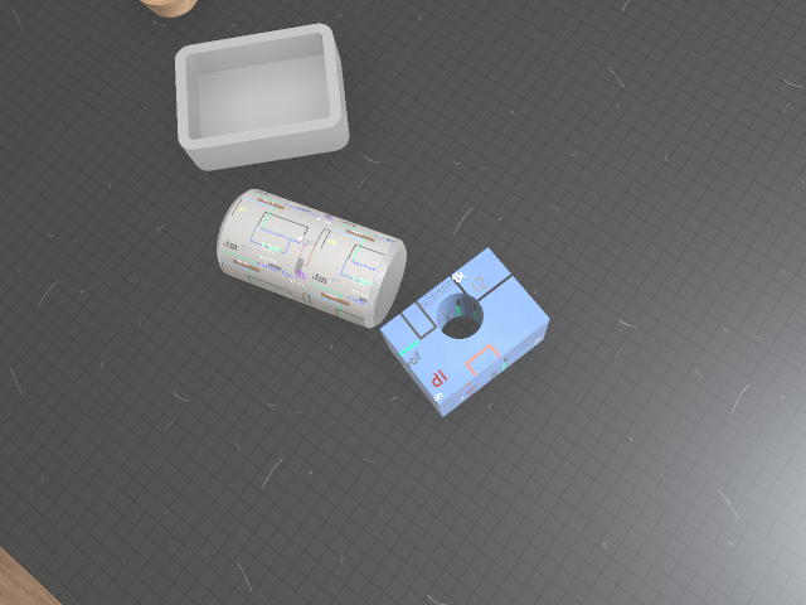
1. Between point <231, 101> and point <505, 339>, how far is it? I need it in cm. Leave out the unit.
31
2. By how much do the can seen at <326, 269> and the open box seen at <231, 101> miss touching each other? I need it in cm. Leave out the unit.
4
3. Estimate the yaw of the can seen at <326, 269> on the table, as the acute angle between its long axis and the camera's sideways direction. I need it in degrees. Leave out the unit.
22
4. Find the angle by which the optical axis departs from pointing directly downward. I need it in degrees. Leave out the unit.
17
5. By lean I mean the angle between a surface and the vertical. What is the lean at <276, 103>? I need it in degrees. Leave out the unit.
90
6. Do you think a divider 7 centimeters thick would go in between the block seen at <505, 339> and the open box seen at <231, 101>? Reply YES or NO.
YES
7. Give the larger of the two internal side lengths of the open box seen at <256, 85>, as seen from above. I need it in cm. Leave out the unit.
11
